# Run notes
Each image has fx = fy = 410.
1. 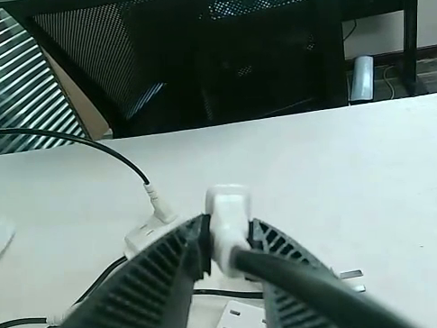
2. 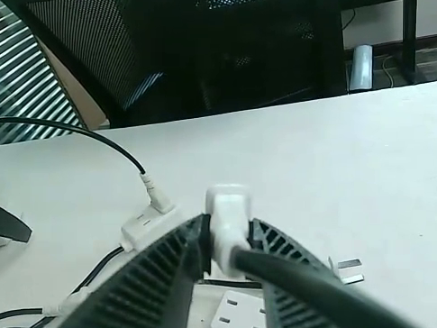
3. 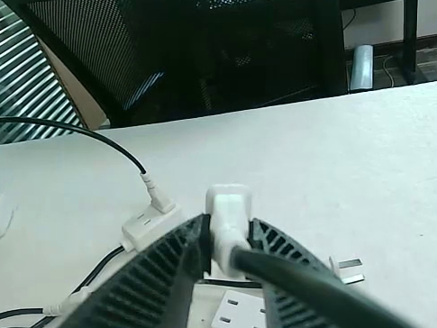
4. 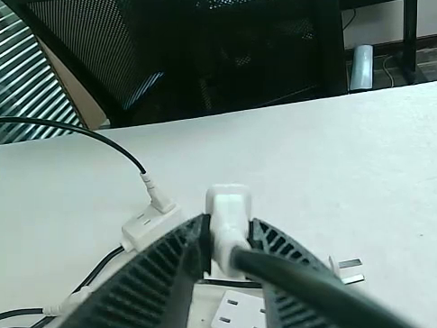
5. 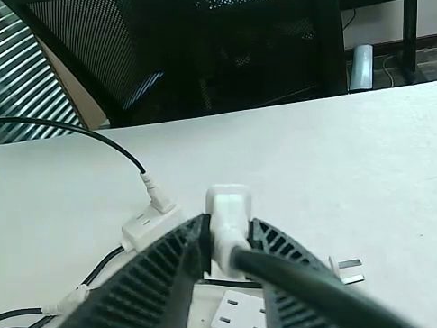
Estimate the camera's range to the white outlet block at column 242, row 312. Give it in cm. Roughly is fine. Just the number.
25

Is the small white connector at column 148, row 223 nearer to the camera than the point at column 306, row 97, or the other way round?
small white connector at column 148, row 223

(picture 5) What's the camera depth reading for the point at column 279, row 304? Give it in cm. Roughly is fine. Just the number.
9

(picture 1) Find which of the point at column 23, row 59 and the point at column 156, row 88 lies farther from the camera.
point at column 23, row 59

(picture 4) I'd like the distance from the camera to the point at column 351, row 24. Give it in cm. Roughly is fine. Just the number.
194

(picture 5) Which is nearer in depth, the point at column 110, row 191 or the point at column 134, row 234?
point at column 134, row 234

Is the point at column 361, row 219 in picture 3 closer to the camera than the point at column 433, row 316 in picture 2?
nope

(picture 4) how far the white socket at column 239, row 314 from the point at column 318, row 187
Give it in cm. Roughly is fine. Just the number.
15

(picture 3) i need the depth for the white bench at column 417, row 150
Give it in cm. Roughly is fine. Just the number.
36

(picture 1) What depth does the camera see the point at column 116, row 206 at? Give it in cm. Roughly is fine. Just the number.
42

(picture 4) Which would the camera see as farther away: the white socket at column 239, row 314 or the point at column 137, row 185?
point at column 137, row 185

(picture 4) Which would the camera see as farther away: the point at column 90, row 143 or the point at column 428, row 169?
point at column 90, row 143

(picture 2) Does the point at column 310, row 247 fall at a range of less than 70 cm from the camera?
yep

